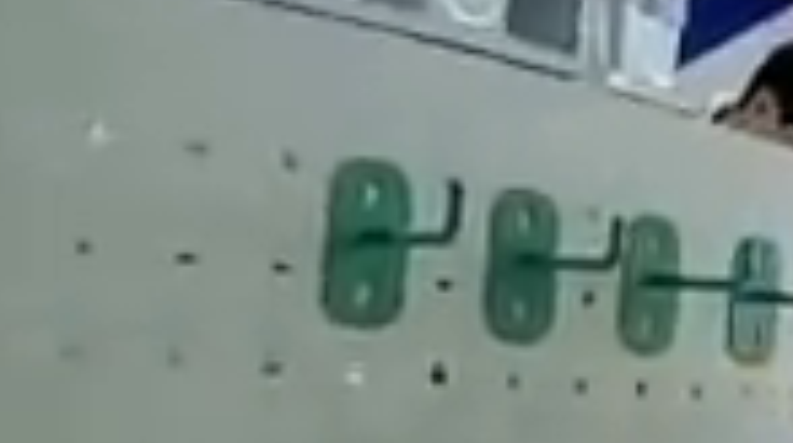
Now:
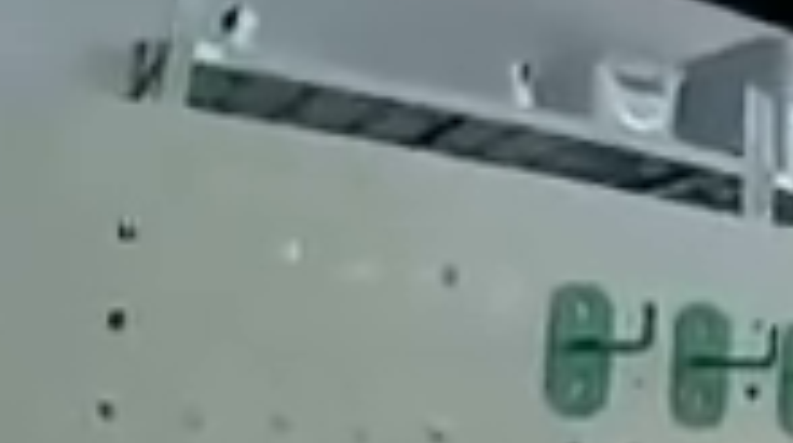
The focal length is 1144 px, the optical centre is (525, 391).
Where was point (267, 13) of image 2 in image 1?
out of view
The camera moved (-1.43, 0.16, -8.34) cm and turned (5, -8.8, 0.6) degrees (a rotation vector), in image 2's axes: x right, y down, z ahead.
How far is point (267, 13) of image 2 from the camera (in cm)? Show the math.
In image 1: out of view, so can't triangulate
Depth by eye ≈ 285.0 cm
